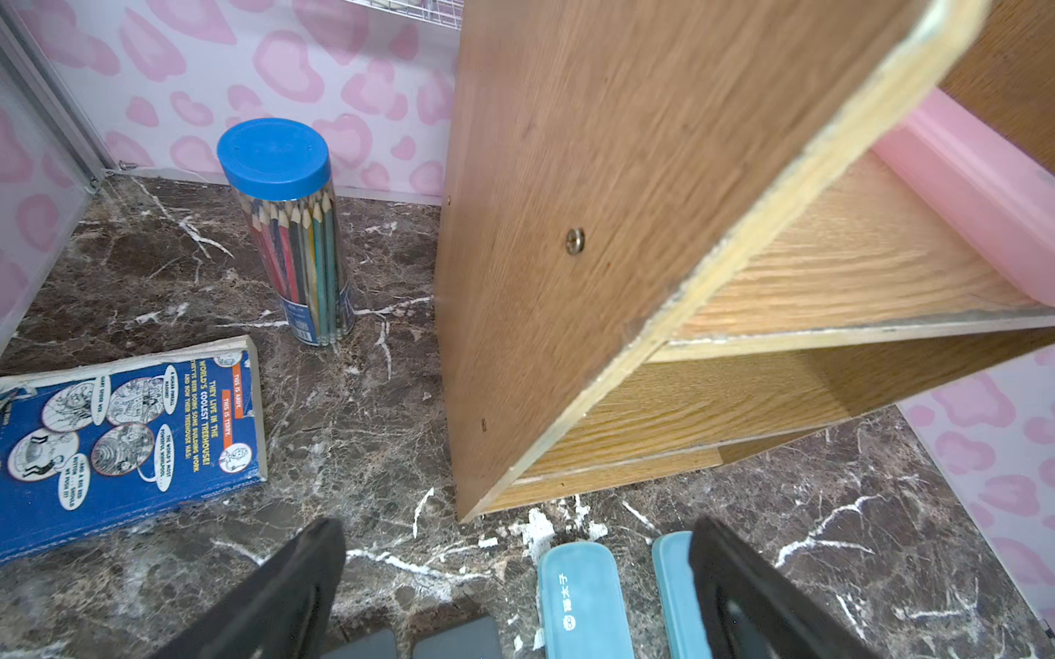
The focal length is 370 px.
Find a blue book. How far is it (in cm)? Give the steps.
Position in the image: (137, 435)
Edges: (112, 362), (138, 519)
Size in the image = √((138 − 112)² + (519 − 362)²) = 159 px
Physical size ≈ 12.8 cm
Distance from the camera = focal length × physical size ÷ size in the image = 370 × 12.8 ÷ 159 = 29.8 cm
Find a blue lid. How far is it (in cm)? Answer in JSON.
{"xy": [272, 154], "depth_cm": 25.2}
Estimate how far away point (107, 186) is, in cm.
43.2
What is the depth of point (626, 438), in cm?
24.6
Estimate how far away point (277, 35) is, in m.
0.396
